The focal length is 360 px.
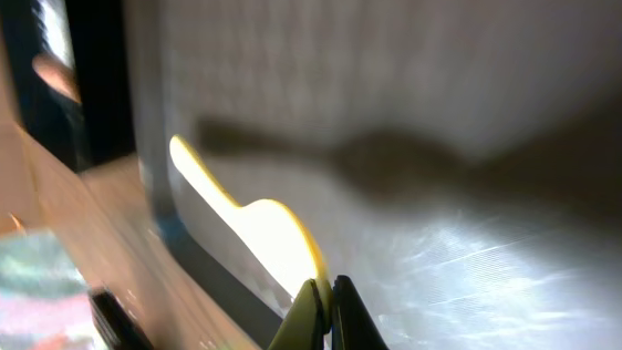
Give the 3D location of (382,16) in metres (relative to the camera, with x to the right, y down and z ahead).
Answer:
(0.023, -0.051, 0.115)

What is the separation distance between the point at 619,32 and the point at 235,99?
150 mm

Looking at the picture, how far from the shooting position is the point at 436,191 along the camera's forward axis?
114 mm

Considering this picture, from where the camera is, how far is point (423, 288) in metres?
0.126

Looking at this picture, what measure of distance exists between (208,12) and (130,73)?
0.124 metres

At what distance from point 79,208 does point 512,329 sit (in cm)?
54.5

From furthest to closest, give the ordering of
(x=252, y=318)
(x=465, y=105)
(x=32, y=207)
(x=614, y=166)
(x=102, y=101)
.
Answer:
(x=32, y=207), (x=102, y=101), (x=252, y=318), (x=465, y=105), (x=614, y=166)

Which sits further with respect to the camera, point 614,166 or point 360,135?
point 360,135

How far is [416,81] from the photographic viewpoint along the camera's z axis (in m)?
0.111

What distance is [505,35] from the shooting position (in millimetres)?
91

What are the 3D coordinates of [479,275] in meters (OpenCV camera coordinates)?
(0.053, 0.031, 0.110)

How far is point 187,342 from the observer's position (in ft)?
1.016

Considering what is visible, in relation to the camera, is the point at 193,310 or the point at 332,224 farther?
the point at 193,310

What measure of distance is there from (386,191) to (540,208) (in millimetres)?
49

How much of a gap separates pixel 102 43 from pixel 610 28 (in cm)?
27.2

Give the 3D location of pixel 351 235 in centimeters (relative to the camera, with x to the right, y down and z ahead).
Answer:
(1.6, 2.4, 14.4)

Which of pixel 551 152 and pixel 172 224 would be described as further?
pixel 172 224

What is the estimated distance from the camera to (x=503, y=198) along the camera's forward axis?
0.100m

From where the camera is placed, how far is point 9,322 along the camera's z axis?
2.563ft

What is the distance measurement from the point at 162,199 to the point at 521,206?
0.235 meters

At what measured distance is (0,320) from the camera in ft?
2.534

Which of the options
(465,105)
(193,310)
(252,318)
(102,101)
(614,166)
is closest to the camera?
(614,166)

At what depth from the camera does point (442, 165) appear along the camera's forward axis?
11.1 cm
